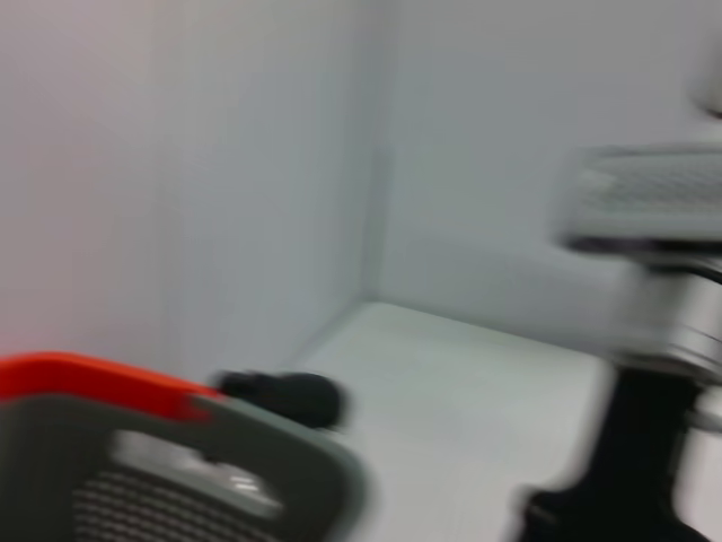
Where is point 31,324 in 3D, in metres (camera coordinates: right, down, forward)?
(-0.202, 0.031, 0.435)

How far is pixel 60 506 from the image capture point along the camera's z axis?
0.43 meters

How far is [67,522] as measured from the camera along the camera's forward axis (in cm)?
43.4

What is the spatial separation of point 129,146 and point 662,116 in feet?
1.75

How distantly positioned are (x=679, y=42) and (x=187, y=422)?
599mm

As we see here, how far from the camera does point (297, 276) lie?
75.5cm

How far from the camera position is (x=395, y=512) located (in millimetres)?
566

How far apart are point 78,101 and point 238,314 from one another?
0.28 m

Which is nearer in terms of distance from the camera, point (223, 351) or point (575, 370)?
point (223, 351)

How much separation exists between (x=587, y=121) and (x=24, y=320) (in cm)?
58.2

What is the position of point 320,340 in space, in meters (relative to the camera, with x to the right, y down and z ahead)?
(-0.039, 0.077, 0.810)

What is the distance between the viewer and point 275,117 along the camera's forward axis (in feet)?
2.08

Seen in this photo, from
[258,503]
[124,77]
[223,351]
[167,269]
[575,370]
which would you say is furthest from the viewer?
[575,370]

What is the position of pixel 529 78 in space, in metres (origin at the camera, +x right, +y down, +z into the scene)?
(0.188, -0.212, 0.744)

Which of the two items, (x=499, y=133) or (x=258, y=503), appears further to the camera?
(x=499, y=133)

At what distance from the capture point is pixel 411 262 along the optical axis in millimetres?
876

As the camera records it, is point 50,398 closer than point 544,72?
Yes

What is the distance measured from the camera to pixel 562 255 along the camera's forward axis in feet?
2.64

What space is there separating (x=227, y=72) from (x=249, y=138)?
68 millimetres

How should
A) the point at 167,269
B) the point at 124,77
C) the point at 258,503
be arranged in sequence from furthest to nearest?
the point at 167,269, the point at 124,77, the point at 258,503

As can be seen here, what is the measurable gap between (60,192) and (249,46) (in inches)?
8.59

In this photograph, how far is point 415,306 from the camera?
2.942 feet

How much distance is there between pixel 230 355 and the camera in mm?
664
